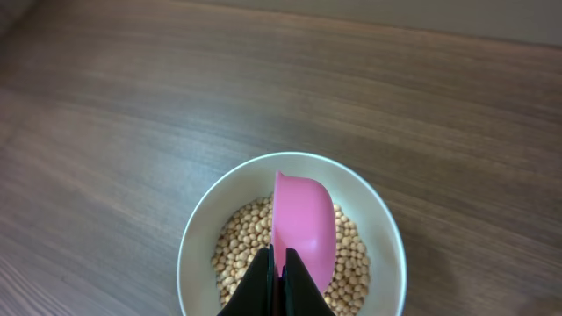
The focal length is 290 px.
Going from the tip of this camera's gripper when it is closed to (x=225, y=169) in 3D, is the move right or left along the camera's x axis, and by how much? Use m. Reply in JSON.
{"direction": "left", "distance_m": 0.067}

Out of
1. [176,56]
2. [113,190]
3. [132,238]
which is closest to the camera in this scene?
[132,238]

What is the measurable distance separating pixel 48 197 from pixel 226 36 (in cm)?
36.4

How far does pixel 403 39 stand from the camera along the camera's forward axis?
38.4 centimetres

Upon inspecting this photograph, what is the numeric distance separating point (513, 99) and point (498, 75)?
35mm

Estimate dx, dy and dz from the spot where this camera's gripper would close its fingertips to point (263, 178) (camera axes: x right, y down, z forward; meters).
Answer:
(-0.013, -0.015, 0.168)

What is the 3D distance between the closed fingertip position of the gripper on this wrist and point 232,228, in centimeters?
17.9

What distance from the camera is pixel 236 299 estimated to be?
6.1 cm

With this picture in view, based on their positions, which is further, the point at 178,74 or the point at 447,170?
the point at 178,74

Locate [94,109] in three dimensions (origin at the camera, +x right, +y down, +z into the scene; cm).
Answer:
(-30.3, -8.0, 46.6)

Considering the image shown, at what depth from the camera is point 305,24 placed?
43.5cm

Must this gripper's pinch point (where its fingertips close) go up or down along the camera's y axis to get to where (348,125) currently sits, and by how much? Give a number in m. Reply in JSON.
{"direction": "up", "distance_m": 0.075}

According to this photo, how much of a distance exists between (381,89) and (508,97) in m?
0.14

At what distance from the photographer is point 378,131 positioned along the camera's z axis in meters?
0.34

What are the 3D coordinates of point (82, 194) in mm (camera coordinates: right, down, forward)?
(-279, 53, 402)

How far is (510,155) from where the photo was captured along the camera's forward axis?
29.5 centimetres

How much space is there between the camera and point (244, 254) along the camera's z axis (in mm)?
252

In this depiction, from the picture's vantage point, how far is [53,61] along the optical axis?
0.55 meters

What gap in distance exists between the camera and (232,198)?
10.36 inches

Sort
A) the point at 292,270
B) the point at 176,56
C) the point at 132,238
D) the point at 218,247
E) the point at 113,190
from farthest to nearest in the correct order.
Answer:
the point at 176,56 → the point at 113,190 → the point at 132,238 → the point at 218,247 → the point at 292,270

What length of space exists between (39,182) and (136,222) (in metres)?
0.20

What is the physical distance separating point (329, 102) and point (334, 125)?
0.04 m

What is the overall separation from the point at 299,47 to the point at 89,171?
1.182 feet

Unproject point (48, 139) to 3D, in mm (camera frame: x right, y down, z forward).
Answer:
(-377, -30, 463)

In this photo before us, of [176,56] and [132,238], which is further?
[176,56]

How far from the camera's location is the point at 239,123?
0.39 metres

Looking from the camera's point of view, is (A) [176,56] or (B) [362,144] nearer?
(B) [362,144]
